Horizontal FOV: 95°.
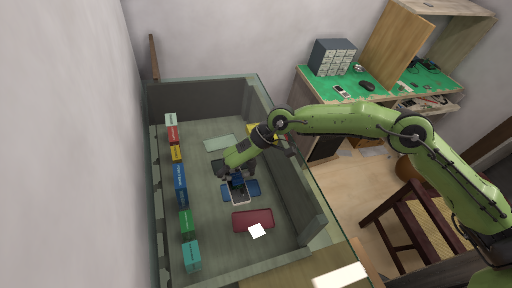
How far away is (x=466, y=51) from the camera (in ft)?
5.471

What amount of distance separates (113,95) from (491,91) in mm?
2207

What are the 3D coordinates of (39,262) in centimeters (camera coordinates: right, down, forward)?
(-20.7, 11.3, 22.5)

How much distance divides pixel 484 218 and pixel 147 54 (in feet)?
4.726

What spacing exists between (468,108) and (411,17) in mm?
918

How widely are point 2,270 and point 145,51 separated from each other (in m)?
1.244

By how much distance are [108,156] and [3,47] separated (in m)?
0.306

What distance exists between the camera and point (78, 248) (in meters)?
0.304

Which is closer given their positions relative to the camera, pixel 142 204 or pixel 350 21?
pixel 142 204

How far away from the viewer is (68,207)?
29.6cm

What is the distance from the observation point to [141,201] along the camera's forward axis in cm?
77.5

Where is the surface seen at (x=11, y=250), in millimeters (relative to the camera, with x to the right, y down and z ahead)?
(-201, 87, 193)

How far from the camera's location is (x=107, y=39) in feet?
2.176

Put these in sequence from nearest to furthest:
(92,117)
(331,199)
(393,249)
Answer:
(92,117)
(393,249)
(331,199)

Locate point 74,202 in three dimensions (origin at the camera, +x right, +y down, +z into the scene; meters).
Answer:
(-0.243, 0.078, 0.314)

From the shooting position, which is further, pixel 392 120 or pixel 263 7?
pixel 263 7

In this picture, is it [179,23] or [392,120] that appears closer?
[392,120]

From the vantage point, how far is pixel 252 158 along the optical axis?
60.8cm

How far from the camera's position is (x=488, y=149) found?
1.590 meters

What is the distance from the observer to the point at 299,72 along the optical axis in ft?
5.108

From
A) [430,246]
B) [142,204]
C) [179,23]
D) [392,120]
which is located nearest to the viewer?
[392,120]

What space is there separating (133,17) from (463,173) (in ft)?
4.387

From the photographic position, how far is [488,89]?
1.601 m
